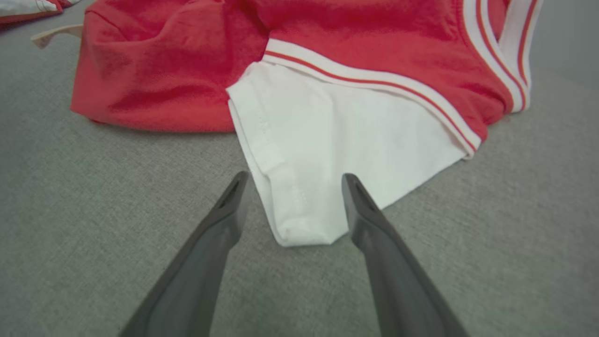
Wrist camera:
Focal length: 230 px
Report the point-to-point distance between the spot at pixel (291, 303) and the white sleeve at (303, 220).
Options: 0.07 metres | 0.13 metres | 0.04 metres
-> 0.04 metres
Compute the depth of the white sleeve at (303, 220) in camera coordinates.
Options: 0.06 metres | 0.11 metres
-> 0.11 metres
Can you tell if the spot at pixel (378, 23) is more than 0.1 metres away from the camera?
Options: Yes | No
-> Yes
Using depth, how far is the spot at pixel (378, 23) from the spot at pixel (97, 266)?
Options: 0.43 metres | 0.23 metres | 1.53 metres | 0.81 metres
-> 0.23 metres
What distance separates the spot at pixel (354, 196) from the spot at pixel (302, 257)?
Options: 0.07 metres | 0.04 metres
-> 0.04 metres
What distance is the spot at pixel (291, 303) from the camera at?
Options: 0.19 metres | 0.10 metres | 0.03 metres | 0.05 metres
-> 0.10 metres
